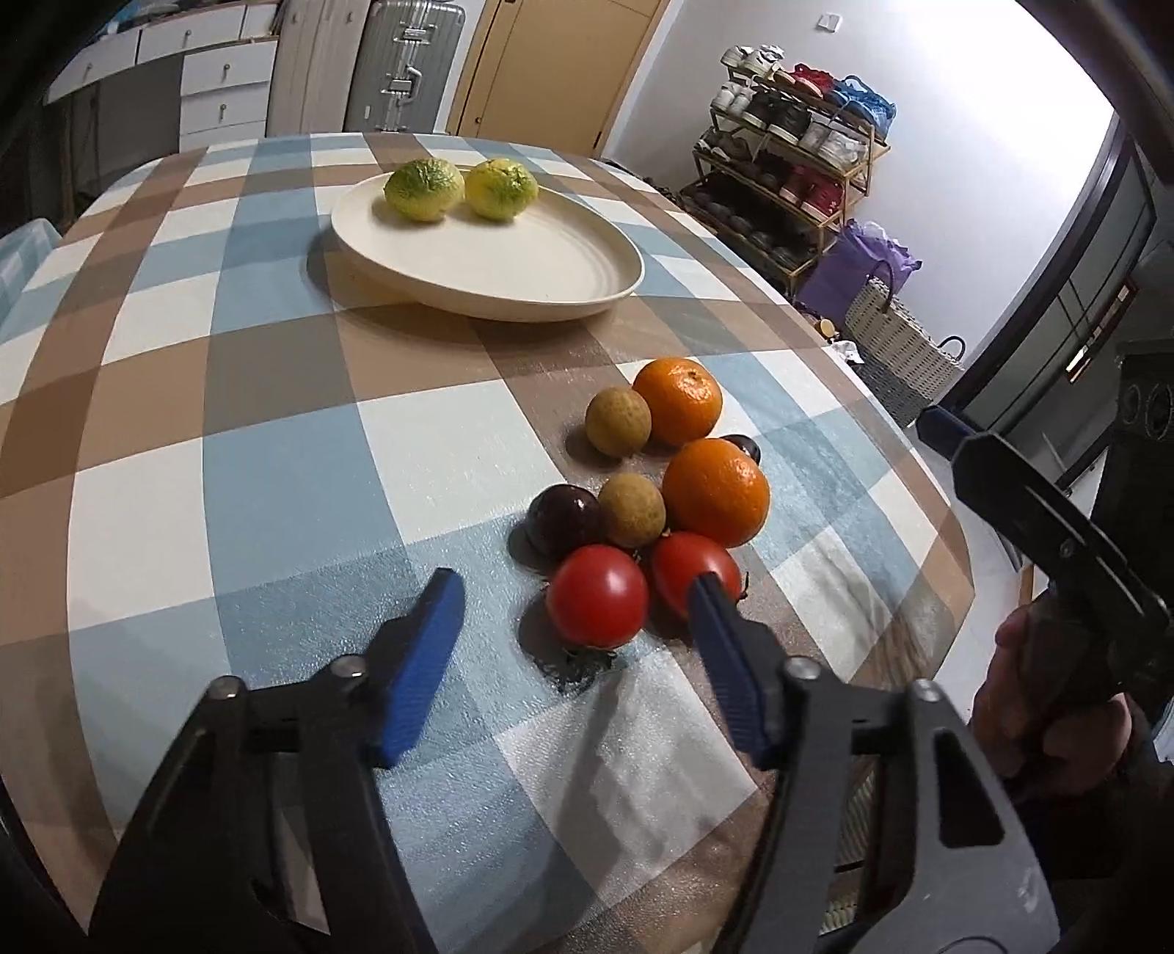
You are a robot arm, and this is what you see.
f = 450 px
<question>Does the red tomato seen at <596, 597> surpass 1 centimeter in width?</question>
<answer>Yes.</answer>
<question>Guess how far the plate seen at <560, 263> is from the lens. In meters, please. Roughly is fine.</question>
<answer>0.28 meters from the camera.</answer>
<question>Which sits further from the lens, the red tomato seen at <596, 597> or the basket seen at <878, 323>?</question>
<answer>The basket lies farther out.</answer>
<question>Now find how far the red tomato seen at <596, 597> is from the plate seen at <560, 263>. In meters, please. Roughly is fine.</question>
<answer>Best guess: 0.24 meters.</answer>
